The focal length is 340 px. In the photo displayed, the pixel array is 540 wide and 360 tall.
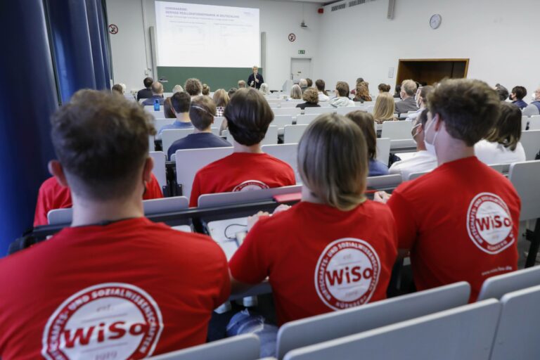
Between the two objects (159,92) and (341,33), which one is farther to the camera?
(341,33)

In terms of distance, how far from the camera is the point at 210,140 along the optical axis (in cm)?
278

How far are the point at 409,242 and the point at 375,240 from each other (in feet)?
1.03

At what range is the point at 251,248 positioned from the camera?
3.43ft

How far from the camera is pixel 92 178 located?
29.8 inches

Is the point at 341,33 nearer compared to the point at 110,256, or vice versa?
the point at 110,256

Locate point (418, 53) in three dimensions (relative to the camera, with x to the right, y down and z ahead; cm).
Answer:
(428, -365, 979)

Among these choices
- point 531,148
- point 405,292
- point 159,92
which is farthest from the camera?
point 159,92

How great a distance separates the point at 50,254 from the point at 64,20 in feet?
13.4

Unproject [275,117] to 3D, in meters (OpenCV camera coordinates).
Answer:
(0.08, -0.85, 4.60)

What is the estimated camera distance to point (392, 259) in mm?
1105

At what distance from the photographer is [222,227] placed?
1500 millimetres

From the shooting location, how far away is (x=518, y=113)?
2207mm

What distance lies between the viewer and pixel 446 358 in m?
0.94

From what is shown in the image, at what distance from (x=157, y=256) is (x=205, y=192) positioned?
1.07 m

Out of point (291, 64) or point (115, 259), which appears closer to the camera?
point (115, 259)

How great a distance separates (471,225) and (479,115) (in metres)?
0.41

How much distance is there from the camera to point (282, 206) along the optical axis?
140 centimetres

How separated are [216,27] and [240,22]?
0.96 meters

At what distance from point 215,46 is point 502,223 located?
39.9ft

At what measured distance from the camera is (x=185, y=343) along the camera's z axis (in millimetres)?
819

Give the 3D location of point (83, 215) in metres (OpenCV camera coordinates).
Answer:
(-0.43, 0.08, 0.78)

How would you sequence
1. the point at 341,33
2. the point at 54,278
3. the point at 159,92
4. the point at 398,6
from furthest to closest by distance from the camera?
the point at 341,33
the point at 398,6
the point at 159,92
the point at 54,278
